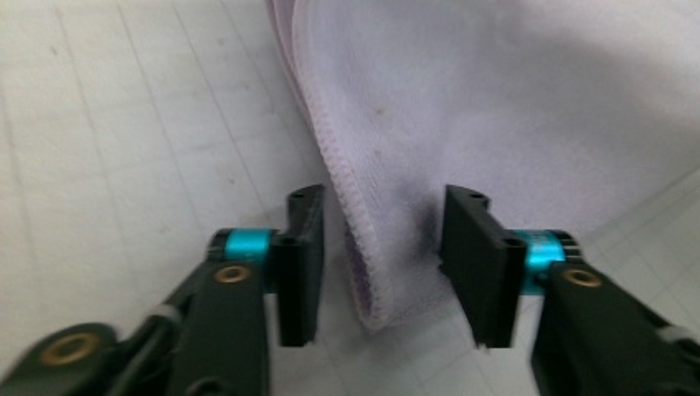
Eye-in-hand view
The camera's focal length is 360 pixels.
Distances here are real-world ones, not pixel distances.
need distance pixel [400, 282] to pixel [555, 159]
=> Around 11.6 centimetres.
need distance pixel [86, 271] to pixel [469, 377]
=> Around 11.3 centimetres.
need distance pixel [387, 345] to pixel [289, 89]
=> Around 10.0 centimetres.
